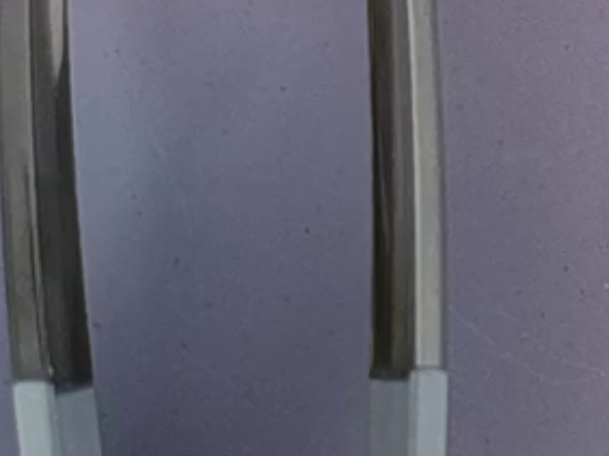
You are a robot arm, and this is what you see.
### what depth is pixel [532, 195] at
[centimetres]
Its depth is about 12.0 centimetres.

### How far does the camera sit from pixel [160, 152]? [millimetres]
Pixel [160, 152] sits about 113 millimetres away.

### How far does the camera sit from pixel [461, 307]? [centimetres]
Close to 11.8 centimetres.

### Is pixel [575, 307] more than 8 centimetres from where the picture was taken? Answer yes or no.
yes

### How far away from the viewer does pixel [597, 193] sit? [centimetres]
Looks like 12.1 centimetres.

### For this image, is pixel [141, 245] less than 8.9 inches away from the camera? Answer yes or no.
yes

